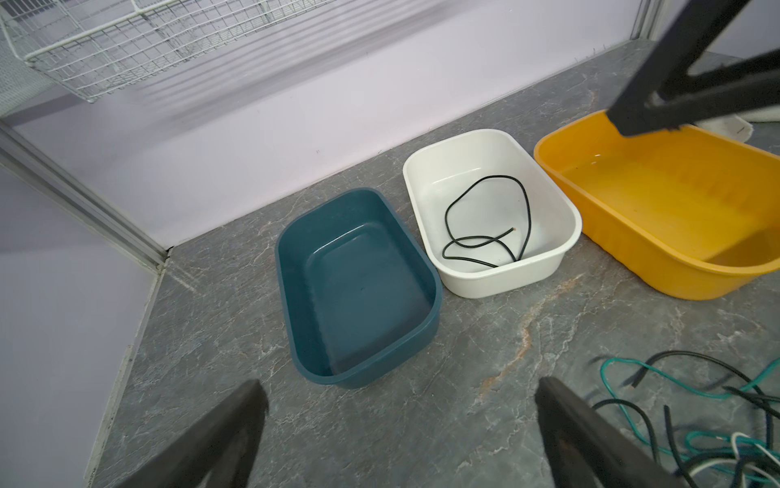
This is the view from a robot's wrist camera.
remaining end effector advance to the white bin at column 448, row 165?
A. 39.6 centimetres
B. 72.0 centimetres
A
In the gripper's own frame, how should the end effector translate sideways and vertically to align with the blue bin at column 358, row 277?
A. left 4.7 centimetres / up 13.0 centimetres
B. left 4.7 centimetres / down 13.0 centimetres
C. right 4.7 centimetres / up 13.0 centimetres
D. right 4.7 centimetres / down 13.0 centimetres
B
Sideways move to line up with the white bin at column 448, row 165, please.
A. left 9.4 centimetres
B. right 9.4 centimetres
B
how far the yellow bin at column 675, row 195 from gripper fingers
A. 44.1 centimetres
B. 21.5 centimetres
A
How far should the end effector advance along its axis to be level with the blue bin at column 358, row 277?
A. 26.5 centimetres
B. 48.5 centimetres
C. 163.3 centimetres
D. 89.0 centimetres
A
